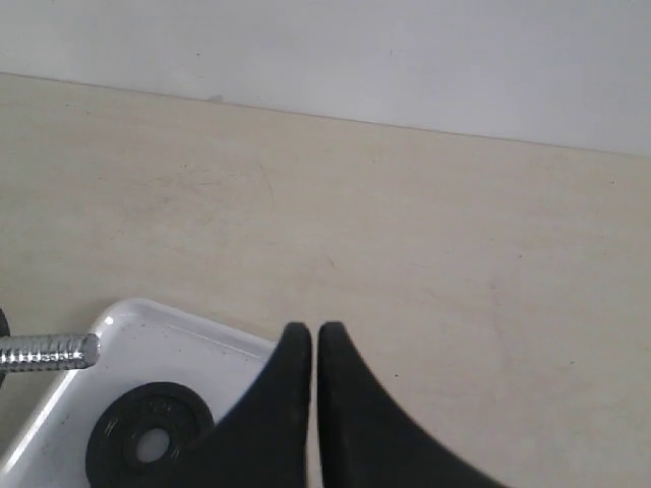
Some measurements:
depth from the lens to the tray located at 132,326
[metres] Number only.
0.444
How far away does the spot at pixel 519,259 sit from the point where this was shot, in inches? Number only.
19.9
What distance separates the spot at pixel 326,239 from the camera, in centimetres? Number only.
51.5
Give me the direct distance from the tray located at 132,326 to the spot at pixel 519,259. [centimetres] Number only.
37.3
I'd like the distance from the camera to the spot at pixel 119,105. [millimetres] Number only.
647
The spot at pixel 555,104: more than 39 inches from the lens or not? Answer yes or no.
No.
